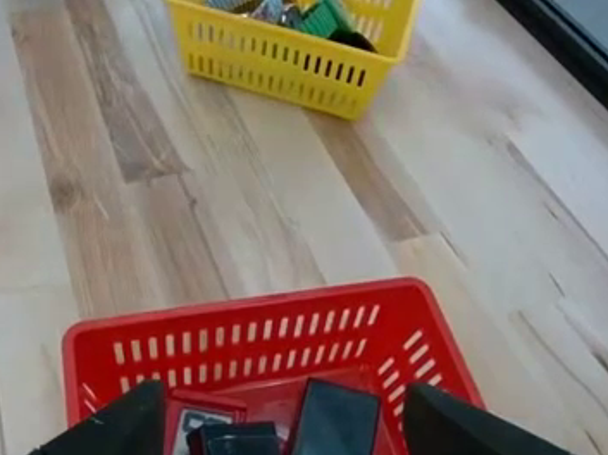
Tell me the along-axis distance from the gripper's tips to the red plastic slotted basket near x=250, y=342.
13.0 centimetres.

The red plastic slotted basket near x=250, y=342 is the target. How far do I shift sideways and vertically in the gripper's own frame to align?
Left 0.4 centimetres and down 4.3 centimetres.

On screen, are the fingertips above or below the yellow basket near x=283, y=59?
Below.

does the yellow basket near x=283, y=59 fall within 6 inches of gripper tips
Nope.

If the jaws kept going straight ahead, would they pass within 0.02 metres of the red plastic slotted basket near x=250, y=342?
Nope.

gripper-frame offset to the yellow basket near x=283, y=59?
Right 1.9 centimetres, up 8.1 centimetres and forward 28.9 centimetres.

